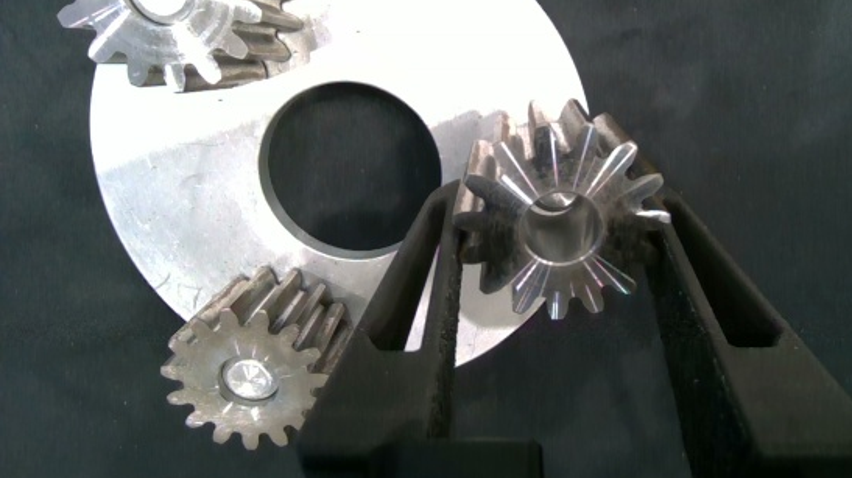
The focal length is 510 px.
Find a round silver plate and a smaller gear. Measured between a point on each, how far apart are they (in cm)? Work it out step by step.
Round silver plate: at (430, 28), depth ≈ 12.4 cm
Smaller gear: at (257, 347), depth ≈ 12.4 cm
Difference across the image ≈ 8.9 cm
Depth difference = 12.4 − 12.4 = 0.0 cm
Distance = √(difference across the image² + depth difference²) = √(8.9² + 0.0²) = 8.9 cm
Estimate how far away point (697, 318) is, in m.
0.08
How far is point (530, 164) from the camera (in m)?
0.10
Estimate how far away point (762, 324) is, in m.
0.08
